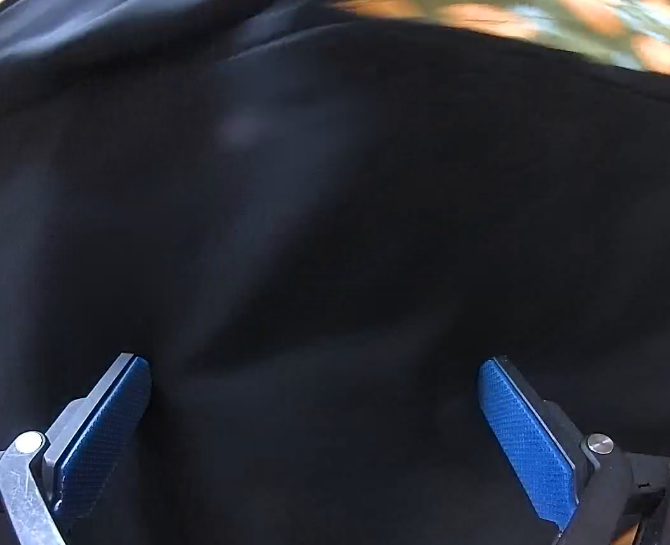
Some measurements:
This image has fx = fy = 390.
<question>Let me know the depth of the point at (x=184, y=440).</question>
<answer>about 100 mm</answer>
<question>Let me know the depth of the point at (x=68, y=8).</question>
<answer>about 142 mm</answer>
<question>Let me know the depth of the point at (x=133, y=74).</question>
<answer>about 121 mm</answer>
